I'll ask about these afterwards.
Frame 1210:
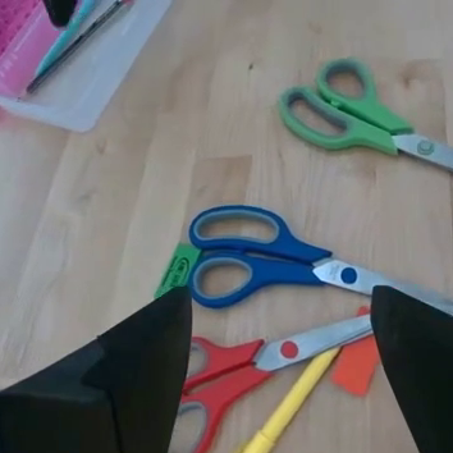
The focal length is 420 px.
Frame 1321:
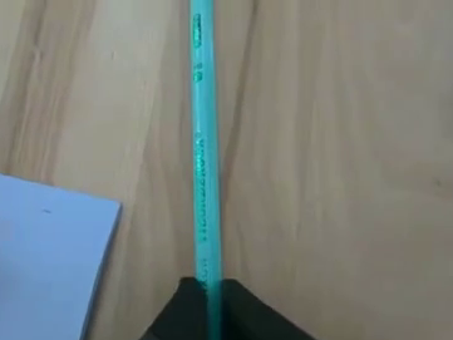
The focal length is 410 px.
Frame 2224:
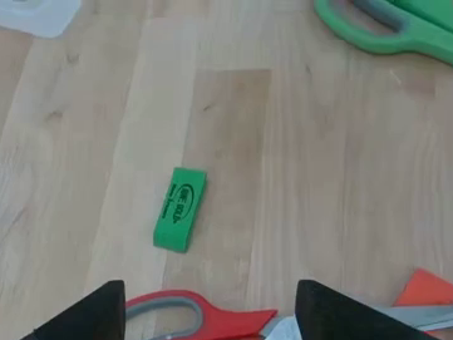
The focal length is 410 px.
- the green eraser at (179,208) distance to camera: 9 inches
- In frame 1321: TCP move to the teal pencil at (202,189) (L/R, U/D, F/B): 0 inches left, 1 inch up, 0 inches forward
